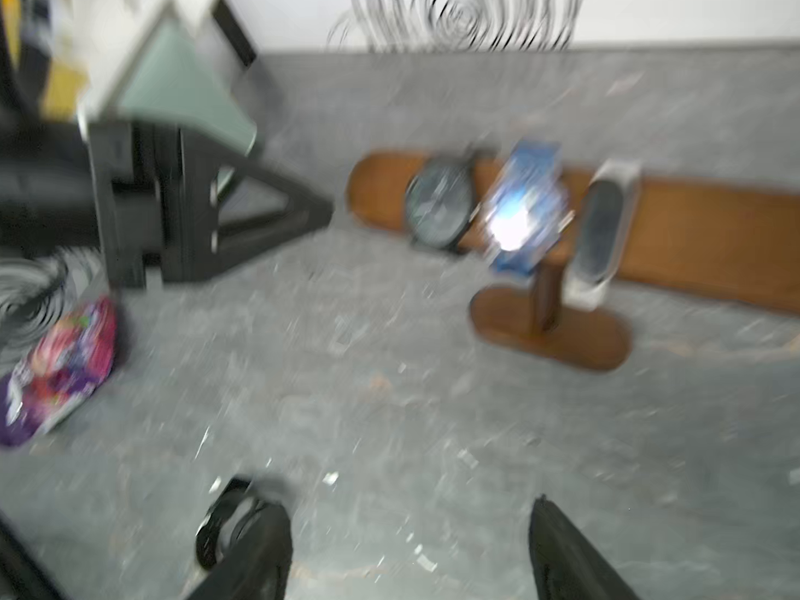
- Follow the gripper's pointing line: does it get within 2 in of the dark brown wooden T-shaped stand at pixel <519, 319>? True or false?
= false
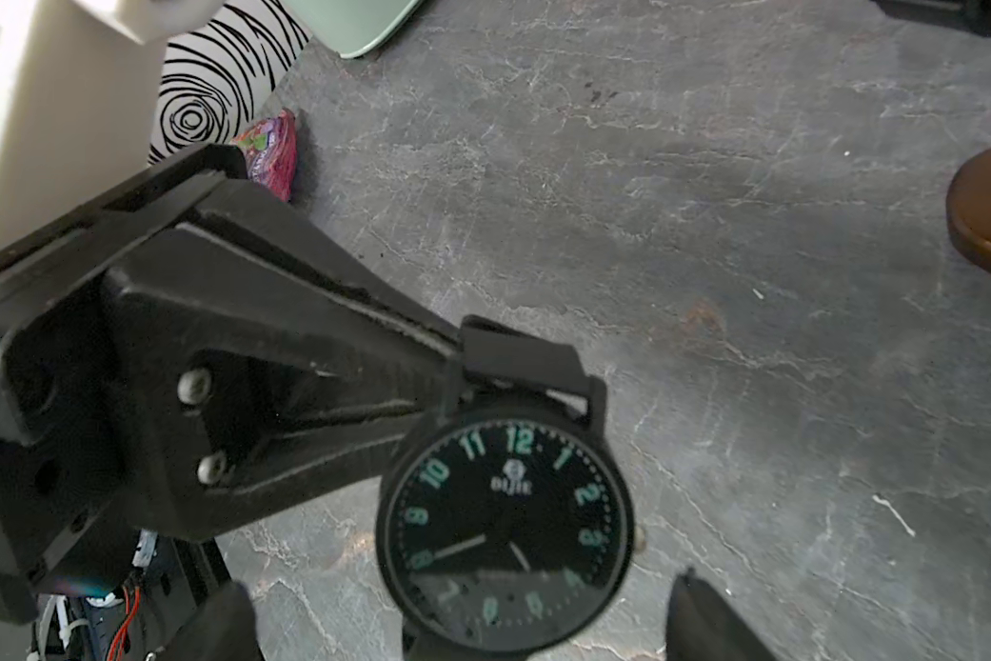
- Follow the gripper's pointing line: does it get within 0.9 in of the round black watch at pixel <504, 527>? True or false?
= true
